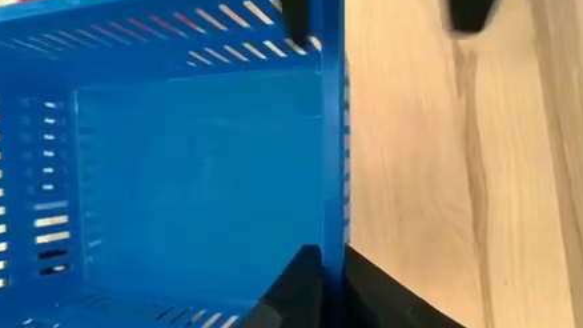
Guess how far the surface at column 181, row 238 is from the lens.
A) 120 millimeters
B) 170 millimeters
B) 170 millimeters
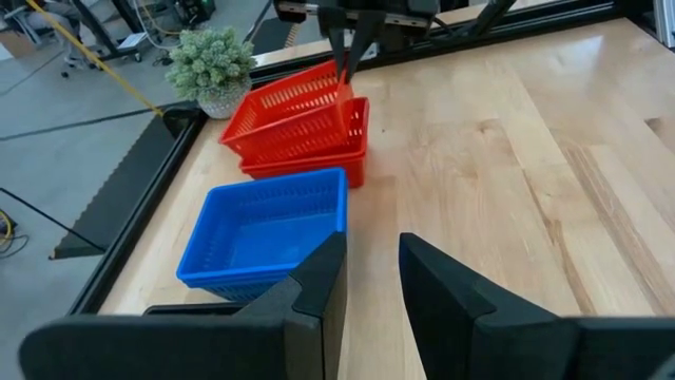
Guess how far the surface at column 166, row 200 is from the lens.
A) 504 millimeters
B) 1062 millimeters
A) 504 millimeters
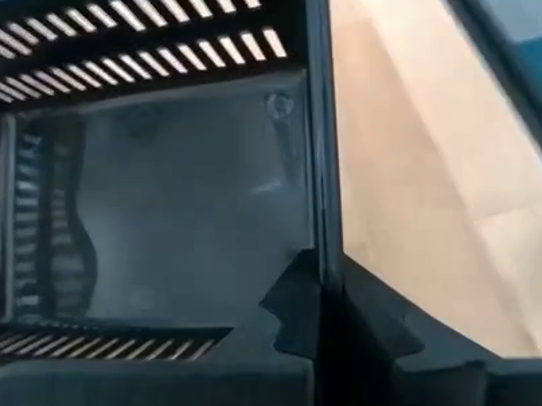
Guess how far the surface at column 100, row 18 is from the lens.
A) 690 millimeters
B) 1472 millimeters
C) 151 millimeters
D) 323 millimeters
C) 151 millimeters
